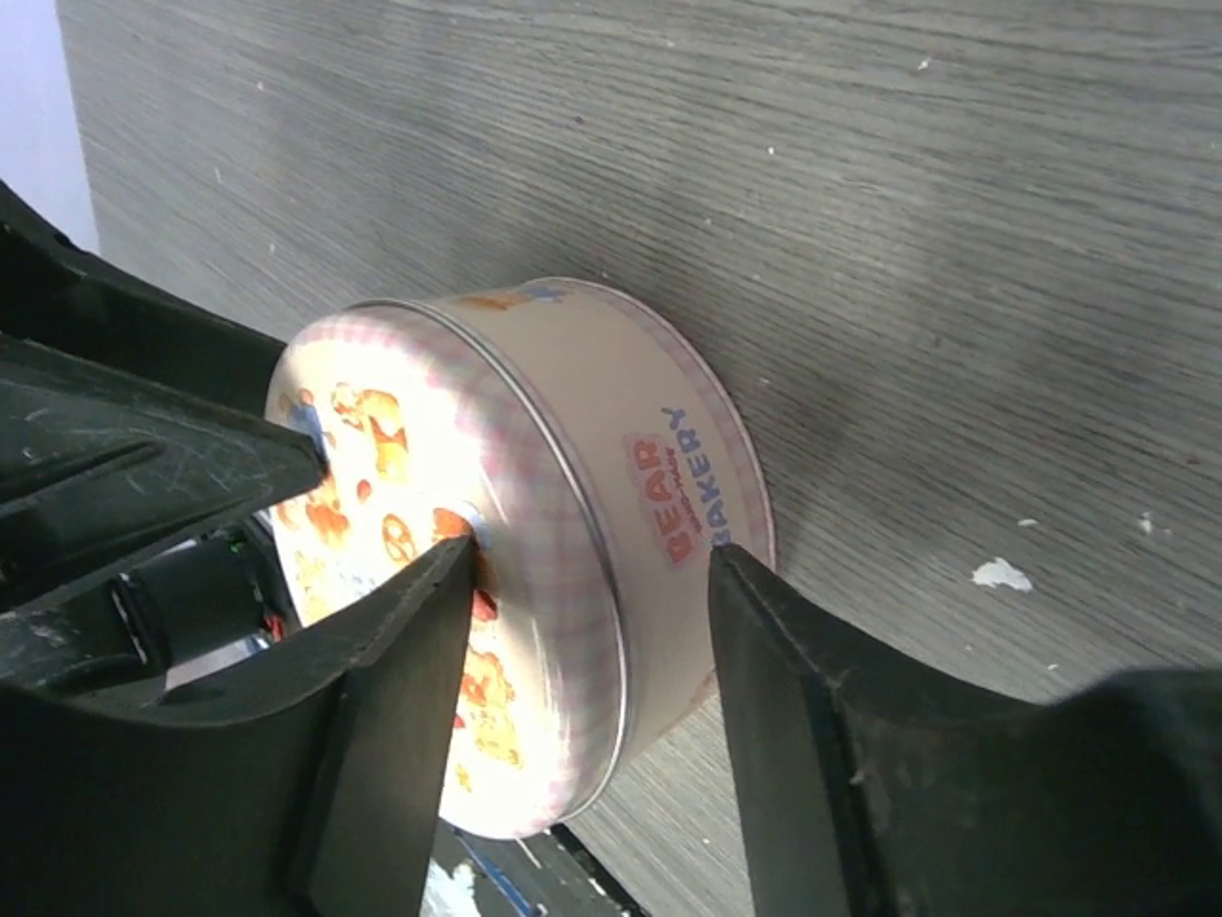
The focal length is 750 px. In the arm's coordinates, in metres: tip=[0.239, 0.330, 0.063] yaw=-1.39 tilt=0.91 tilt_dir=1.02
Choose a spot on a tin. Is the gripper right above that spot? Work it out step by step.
Tin: pixel (541, 419)
Going straight down, the gripper lands at: (589, 557)
Gap right in the image ≈ -0.008 m
Gap up in the image ≈ 0.027 m
Image right, in the arm's axes = (cos(yaw), sin(yaw)) = (cos(-1.39), sin(-1.39)) = (0.180, -0.984)
Image up, in the arm's axes = (-sin(yaw), cos(yaw)) = (0.984, 0.180)
Move = gap right * image right + gap up * image up = -0.008 * (0.180, -0.984) + 0.027 * (0.984, 0.180) = (0.025, 0.013) m
New position = tip + move = (0.239, 0.330) + (0.025, 0.013) = (0.264, 0.343) m
Length of the move = sqrt(0.025^2 + 0.013^2) = 0.028 m
Lined up (within 0.02 m)? 0.028 >= 0.02, so no
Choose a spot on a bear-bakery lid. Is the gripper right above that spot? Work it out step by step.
Bear-bakery lid: pixel (440, 453)
Going straight down, the gripper lands at: (589, 557)
Gap right in the image ≈ -0.024 m
Gap up in the image ≈ 0.021 m
Image right, in the arm's axes = (cos(yaw), sin(yaw)) = (cos(-1.39), sin(-1.39)) = (0.180, -0.984)
Image up, in the arm's axes = (-sin(yaw), cos(yaw)) = (0.984, 0.180)
Move = gap right * image right + gap up * image up = -0.024 * (0.180, -0.984) + 0.021 * (0.984, 0.180) = (0.016, 0.027) m
New position = tip + move = (0.239, 0.330) + (0.016, 0.027) = (0.255, 0.357) m
Length of the move = sqrt(0.016^2 + 0.027^2) = 0.031 m
Lined up (within 0.02 m)? 0.031 >= 0.02, so no
